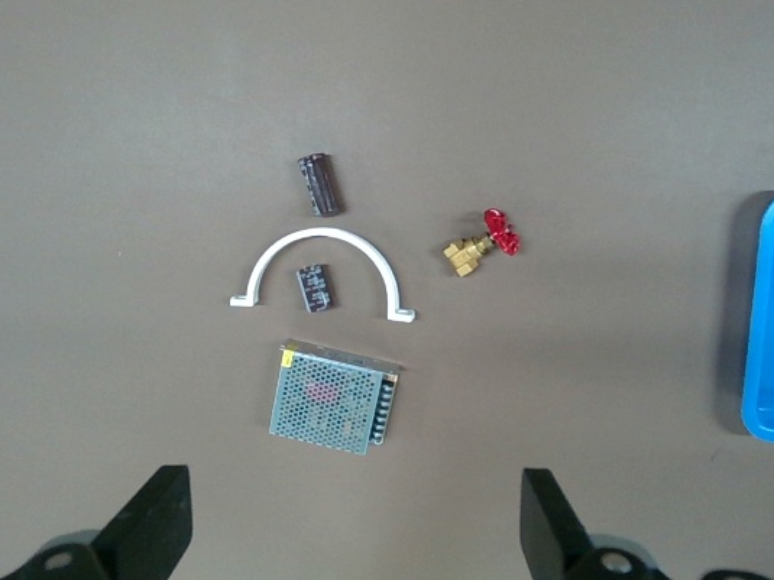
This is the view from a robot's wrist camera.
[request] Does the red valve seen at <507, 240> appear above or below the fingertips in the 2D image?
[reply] above
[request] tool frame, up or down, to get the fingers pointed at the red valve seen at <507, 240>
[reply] up
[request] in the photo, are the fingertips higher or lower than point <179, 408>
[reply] lower
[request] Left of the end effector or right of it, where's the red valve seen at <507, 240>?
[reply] right
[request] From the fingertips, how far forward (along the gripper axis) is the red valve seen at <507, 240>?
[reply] roughly 15.8in
